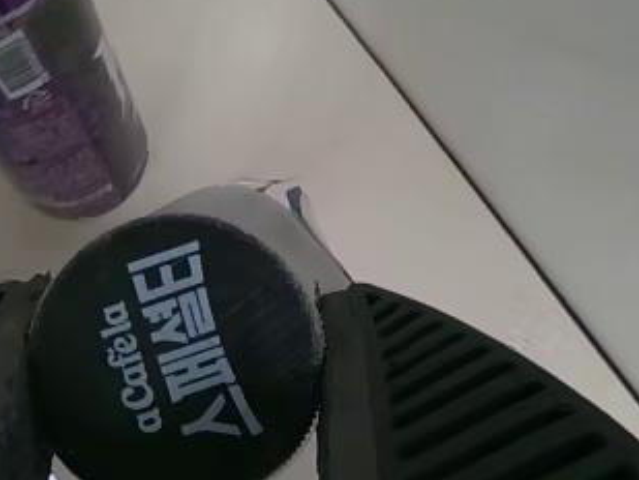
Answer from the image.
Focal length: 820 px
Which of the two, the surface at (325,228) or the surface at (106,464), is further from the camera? surface at (325,228)
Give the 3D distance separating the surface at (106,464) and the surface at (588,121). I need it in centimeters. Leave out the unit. 20.0
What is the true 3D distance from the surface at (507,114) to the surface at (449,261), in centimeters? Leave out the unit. 6.2
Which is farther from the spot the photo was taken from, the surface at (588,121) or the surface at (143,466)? surface at (588,121)
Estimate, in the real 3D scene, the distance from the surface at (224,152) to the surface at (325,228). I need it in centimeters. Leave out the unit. 5.1
